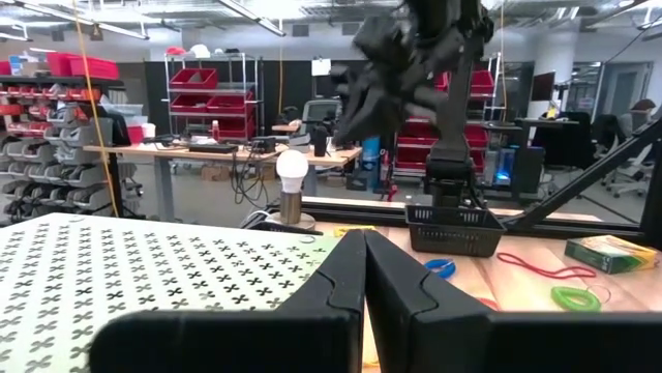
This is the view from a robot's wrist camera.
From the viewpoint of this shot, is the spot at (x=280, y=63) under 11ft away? No
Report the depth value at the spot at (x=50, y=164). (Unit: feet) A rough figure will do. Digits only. 8
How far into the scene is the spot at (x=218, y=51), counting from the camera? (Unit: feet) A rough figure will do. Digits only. 15
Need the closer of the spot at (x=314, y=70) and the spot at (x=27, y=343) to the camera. spot at (x=27, y=343)
